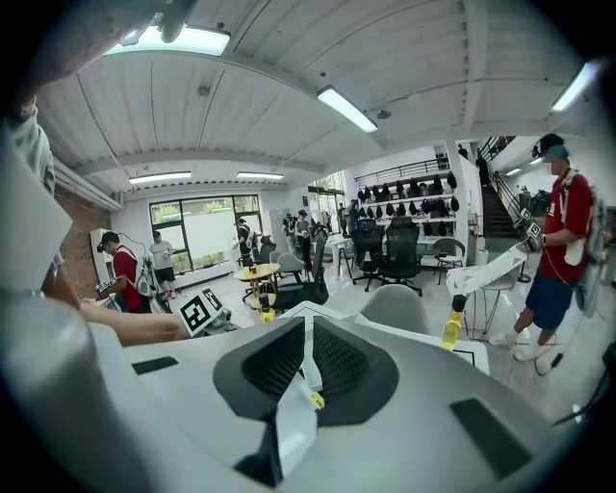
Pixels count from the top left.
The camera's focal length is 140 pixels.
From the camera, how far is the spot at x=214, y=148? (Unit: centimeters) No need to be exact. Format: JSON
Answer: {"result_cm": 214}
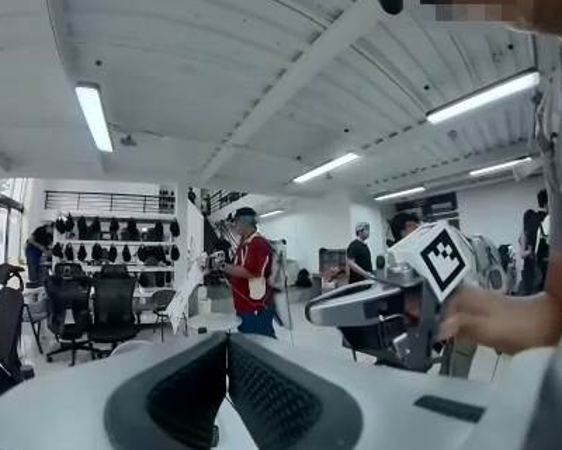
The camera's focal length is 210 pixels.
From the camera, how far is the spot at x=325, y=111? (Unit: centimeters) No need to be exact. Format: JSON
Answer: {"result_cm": 248}
